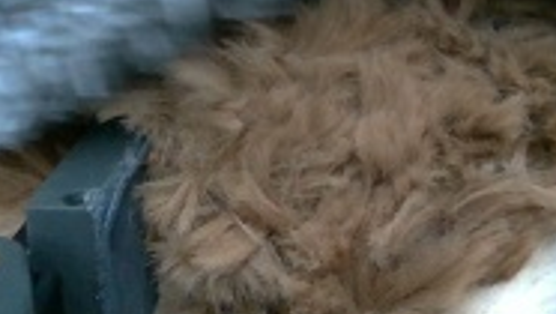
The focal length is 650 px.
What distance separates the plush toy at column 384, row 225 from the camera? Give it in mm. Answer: 81
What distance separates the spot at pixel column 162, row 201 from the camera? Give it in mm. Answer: 84
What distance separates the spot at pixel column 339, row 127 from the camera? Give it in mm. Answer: 80
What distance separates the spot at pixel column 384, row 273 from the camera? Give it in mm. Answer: 81
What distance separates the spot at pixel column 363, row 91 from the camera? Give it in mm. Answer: 79
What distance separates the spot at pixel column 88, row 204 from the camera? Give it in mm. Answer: 71
